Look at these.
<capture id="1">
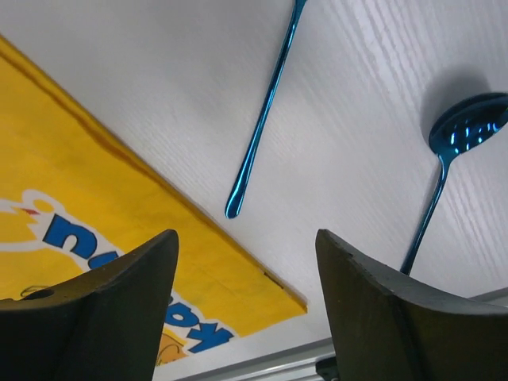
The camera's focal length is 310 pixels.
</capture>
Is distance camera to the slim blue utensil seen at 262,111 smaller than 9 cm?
no
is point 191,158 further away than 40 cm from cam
no
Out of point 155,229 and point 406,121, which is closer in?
point 406,121
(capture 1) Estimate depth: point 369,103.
18.7 cm
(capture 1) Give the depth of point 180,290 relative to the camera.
30.8 cm
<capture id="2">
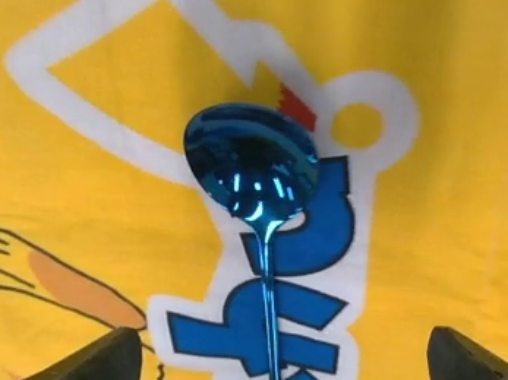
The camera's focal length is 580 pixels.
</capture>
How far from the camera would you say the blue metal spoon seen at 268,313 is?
21.1 cm
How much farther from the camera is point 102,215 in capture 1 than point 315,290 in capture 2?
5.2 cm
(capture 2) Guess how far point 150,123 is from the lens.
18.2 cm
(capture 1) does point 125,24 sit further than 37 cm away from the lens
no
